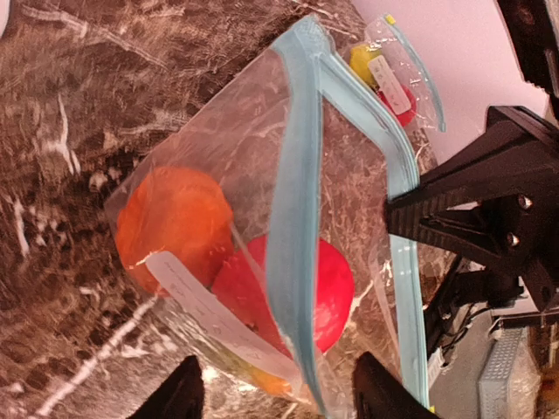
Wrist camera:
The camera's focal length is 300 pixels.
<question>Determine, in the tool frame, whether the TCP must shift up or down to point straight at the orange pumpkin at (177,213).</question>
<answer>Up.</answer>
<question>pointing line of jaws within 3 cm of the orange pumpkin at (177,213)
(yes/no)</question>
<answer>No.</answer>
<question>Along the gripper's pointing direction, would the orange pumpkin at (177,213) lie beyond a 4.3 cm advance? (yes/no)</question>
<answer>Yes.</answer>
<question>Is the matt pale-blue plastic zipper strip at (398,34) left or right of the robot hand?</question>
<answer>Right.</answer>
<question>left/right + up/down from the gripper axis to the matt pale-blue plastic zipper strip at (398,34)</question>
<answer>Right by 17.4 cm; up by 17.4 cm.</answer>
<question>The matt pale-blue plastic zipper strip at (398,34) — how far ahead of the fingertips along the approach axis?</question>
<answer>35.6 cm.</answer>
